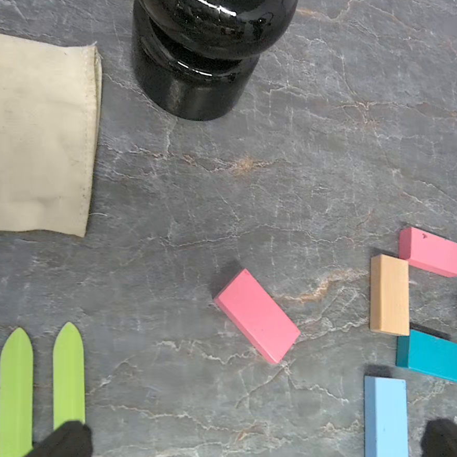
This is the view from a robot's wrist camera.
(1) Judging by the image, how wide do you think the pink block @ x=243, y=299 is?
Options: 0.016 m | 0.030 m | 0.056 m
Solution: 0.030 m
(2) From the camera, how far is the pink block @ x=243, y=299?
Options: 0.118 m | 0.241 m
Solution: 0.241 m
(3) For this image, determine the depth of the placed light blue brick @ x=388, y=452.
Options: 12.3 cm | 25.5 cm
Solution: 25.5 cm
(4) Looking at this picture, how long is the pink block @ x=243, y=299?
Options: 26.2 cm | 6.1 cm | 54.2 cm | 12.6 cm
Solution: 6.1 cm
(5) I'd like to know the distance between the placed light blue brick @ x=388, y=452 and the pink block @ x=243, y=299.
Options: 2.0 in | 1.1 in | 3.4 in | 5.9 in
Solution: 5.9 in
